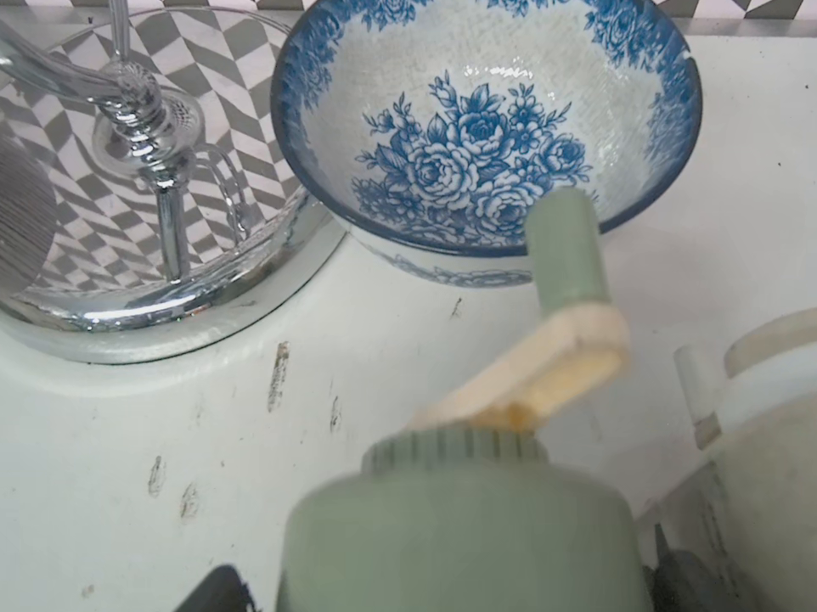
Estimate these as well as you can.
**Question:** Determine whether the blue floral bowl at (485,108) is within 300 mm of the end-effector fingertips.
**Answer:** yes

